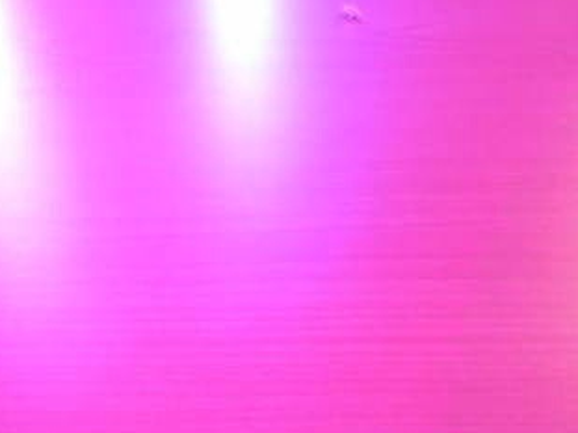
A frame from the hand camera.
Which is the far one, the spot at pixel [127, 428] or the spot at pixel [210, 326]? That's the spot at pixel [210, 326].
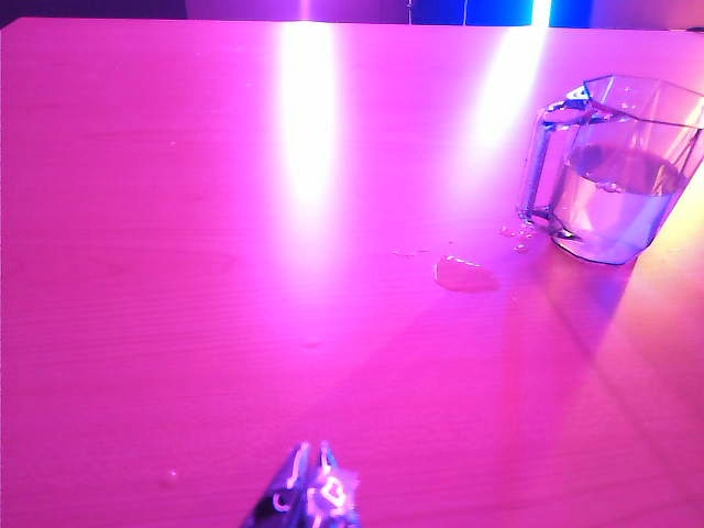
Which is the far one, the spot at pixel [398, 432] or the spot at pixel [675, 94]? That's the spot at pixel [675, 94].
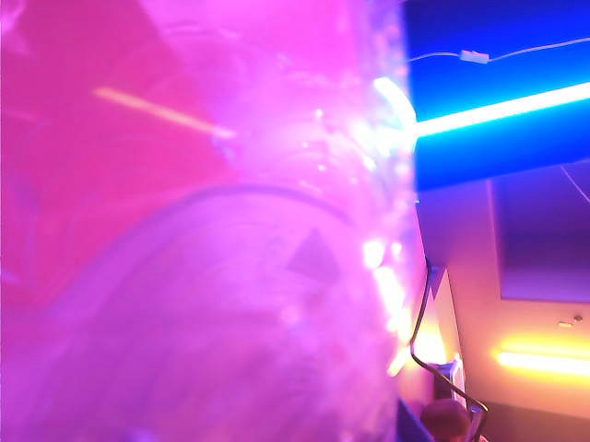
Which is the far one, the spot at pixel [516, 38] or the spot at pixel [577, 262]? That's the spot at pixel [577, 262].
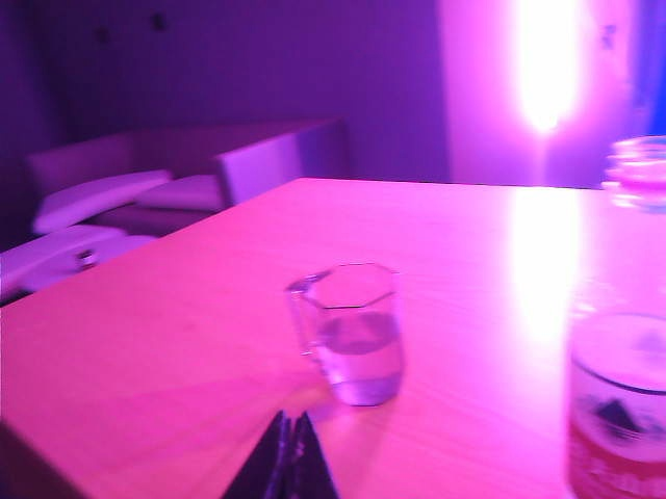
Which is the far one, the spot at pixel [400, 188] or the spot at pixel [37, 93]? That's the spot at pixel [37, 93].
